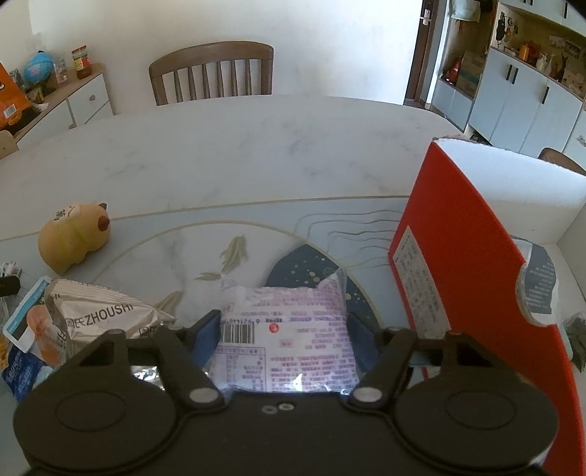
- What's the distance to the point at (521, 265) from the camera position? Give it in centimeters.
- Maybe 8.6 cm.
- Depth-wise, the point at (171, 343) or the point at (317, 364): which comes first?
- The point at (171, 343), I think.
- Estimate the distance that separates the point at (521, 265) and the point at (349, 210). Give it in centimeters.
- Just about 18.5 cm.
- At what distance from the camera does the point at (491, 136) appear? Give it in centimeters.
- 177.8 cm from the camera.
